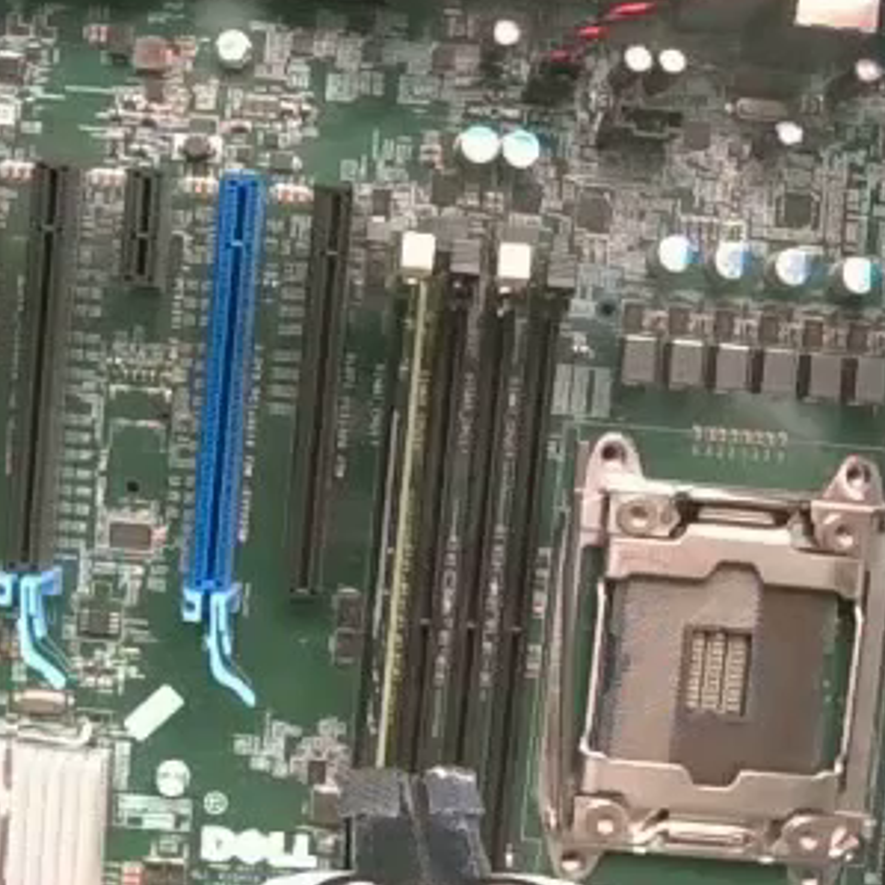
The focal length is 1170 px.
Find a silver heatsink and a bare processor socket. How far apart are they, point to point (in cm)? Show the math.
Silver heatsink: at (4, 830), depth ≈ 26.0 cm
Bare processor socket: at (726, 643), depth ≈ 26.5 cm
Gap across the image ≈ 16.8 cm
Depth gap = 26.5 - 26.0 = 0.5 cm
Total distance = sqrt(gap across the image^2 + depth gap^2) = sqrt(16.8^2 + 0.5^2) = 16.8 cm
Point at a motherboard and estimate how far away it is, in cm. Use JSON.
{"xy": [134, 377], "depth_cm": 26.3}
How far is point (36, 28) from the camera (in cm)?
25.9
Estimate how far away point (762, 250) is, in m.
0.26
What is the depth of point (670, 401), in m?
0.26
